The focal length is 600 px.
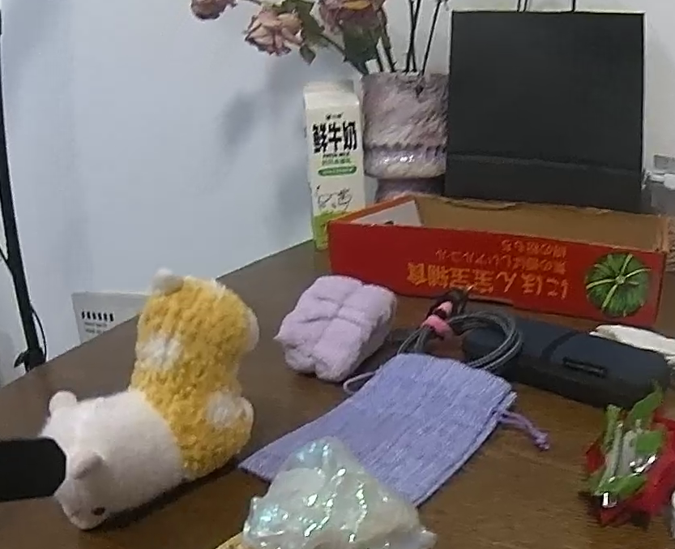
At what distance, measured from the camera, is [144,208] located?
1.22 metres

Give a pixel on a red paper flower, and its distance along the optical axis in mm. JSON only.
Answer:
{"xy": [640, 468], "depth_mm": 230}

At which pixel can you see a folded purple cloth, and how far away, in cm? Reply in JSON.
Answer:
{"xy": [336, 330], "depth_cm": 40.5}

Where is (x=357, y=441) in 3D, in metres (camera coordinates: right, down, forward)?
(0.011, 0.090, 0.318)

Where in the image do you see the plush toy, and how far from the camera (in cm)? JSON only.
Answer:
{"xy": [158, 403], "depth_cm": 27.9}

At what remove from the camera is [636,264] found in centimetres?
47.2

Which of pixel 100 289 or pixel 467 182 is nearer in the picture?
pixel 467 182

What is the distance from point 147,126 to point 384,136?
1.940 feet

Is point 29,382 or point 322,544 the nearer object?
point 322,544

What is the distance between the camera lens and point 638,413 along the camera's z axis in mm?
253

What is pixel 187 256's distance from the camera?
3.935ft

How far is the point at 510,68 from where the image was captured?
715 millimetres

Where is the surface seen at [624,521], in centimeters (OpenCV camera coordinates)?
(13.1, 10.8, 23.5)

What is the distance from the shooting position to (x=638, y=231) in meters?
0.66

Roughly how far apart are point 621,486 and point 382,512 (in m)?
0.11

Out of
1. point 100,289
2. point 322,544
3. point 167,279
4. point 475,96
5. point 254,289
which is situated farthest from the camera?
point 100,289

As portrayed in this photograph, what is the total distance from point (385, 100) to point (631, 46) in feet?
1.06

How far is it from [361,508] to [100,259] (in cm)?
128.1

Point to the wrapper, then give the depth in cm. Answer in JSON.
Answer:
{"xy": [340, 533], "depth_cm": 18.5}

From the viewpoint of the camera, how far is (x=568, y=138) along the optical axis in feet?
2.28

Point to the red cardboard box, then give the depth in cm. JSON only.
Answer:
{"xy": [498, 269], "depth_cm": 53.6}

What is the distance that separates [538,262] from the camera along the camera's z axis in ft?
1.69
